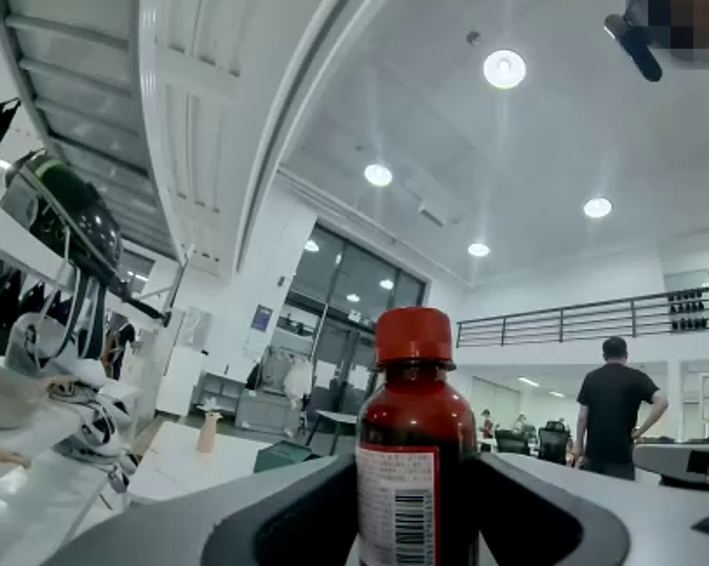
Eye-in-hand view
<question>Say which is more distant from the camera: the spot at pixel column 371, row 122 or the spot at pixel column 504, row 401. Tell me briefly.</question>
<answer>It's the spot at pixel column 504, row 401.</answer>
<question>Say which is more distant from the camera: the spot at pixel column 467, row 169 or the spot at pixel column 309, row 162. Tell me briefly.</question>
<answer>It's the spot at pixel column 309, row 162.</answer>
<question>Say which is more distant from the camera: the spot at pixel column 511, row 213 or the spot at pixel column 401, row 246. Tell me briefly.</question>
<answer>It's the spot at pixel column 401, row 246.</answer>
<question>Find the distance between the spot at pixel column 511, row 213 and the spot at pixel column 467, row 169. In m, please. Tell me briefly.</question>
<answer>Estimated: 1.40 m.</answer>
